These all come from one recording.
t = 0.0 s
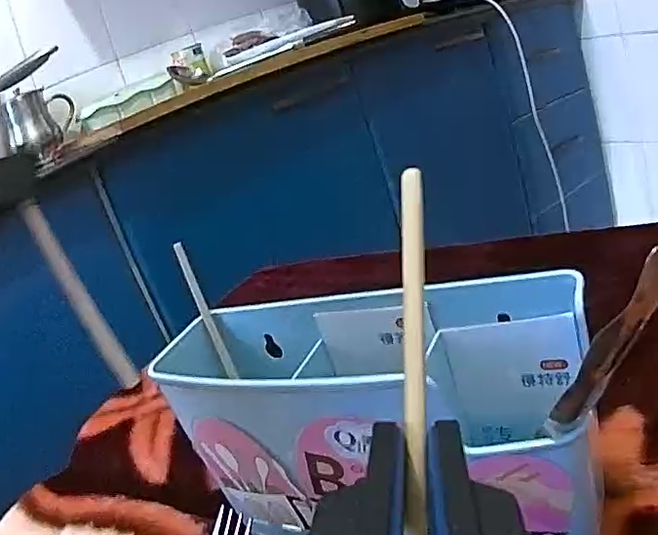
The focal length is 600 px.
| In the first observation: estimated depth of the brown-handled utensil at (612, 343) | 6in |
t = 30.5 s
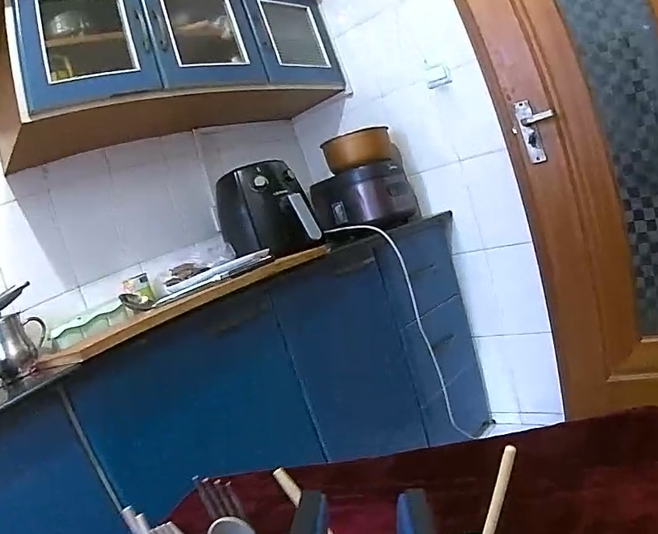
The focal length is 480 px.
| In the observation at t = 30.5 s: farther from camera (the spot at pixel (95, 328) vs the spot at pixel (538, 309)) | the spot at pixel (538, 309) |
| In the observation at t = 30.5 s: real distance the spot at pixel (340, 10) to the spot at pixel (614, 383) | 61in |
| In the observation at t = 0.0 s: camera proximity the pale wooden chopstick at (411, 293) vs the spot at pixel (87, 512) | the pale wooden chopstick at (411, 293) |
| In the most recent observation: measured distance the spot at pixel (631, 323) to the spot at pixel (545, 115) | 24in |
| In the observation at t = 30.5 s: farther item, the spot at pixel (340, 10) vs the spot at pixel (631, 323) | the spot at pixel (340, 10) |
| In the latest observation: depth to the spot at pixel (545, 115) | 45in |
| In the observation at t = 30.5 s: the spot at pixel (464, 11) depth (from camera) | 49in |
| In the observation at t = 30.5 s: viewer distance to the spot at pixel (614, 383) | 47in |
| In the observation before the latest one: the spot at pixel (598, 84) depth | 56in |
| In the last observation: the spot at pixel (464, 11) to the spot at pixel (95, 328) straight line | 52in |
